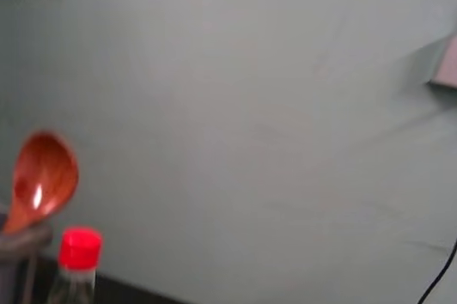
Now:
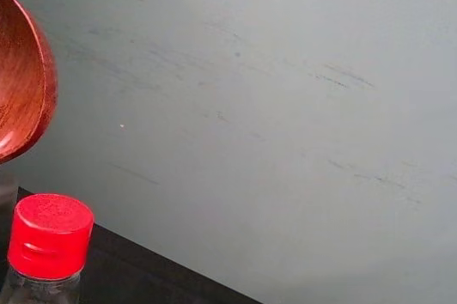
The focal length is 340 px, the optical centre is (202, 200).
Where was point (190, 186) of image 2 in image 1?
[162, 233]
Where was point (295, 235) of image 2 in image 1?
[255, 264]
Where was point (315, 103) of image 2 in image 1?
[253, 156]
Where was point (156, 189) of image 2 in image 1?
[133, 239]
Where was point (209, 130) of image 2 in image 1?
[173, 185]
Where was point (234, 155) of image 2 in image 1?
[196, 203]
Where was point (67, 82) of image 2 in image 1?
hidden
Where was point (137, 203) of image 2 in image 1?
[117, 254]
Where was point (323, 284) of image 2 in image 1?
out of view
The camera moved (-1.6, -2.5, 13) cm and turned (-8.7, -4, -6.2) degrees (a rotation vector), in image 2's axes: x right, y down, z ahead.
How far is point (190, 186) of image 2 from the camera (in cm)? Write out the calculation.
Match in image 1: (162, 233)
Lens distortion: small
With the camera's turn undone = (162, 233) rotated by (8.7, 4, 6.2) degrees = (185, 178)
Parallax in y = 178 - 186 = -8 px, too small to triangulate
Estimated depth ≈ 70.2 cm
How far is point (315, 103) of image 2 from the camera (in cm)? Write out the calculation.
Match in image 1: (253, 156)
Lens distortion: small
With the camera's turn undone = (253, 156) rotated by (8.7, 4, 6.2) degrees = (287, 109)
Parallax in x = 287 - 315 = -28 px
Pixels from centre = 287 - 202 = 85 px
Depth = (focal length × move right - pixels from centre × move ahead) / parallax = (340 × (-1.6) - 85 × 13) / (-28) = (-544 - 1105) / (-28) = -1649 / (-28) = 58.9 cm
